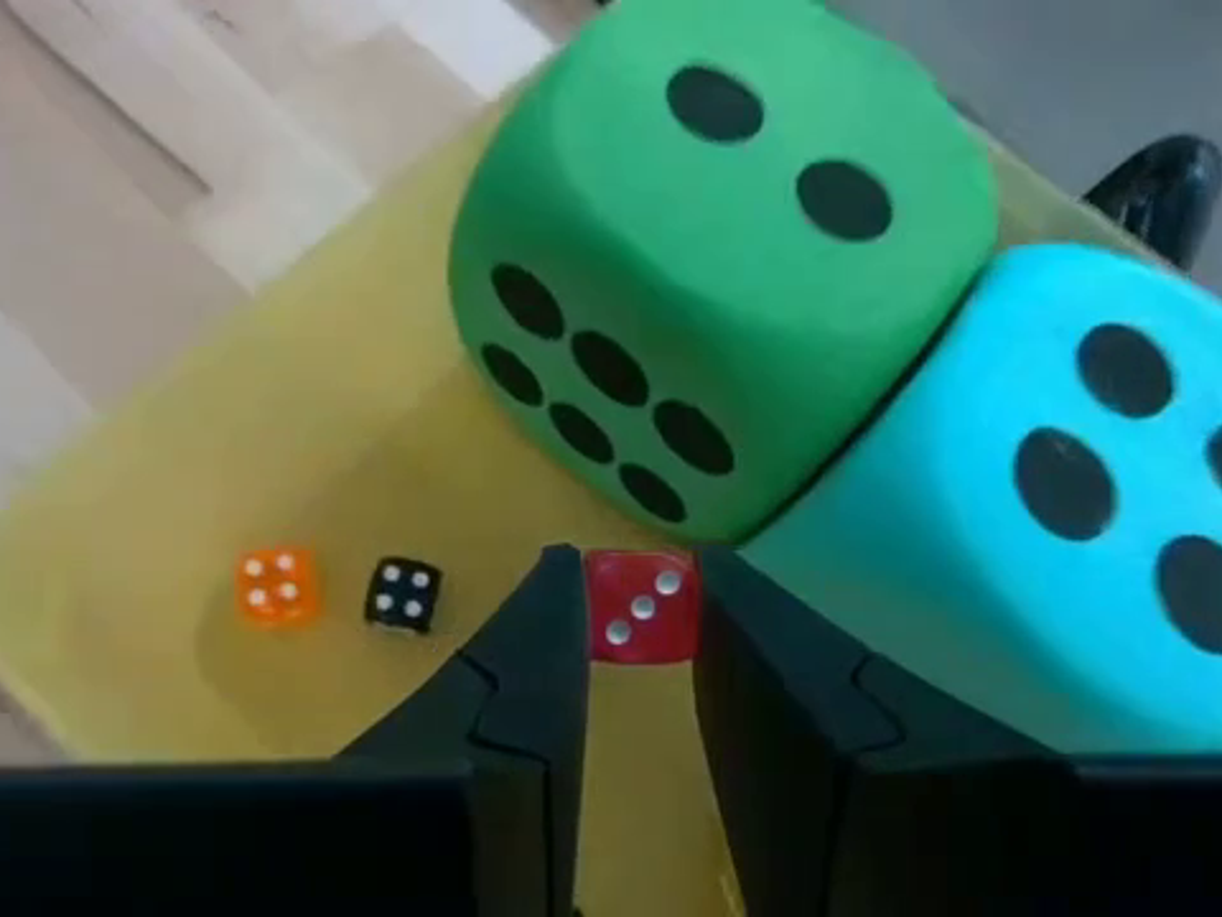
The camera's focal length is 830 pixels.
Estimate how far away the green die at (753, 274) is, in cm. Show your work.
Physical span ≈ 7.6 cm
Opposite edges: (525, 92), (893, 386)
Span in the image = √((893 - 525)² + (386 - 92)²) = 471 px
Distance = focal length · physical span / span in the image = 830 · 7.6 / 471 = 13.4 cm
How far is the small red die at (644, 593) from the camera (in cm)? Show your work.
Physical span ≈ 1.3 cm
Opposite edges: (644, 554), (644, 663)
Span in the image = 663 - 554 = 109 px
Distance = focal length · physical span / span in the image = 830 · 1.3 / 109 = 9.9 cm
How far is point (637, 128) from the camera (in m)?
0.134
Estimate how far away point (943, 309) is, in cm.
13.3
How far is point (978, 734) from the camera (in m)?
0.061
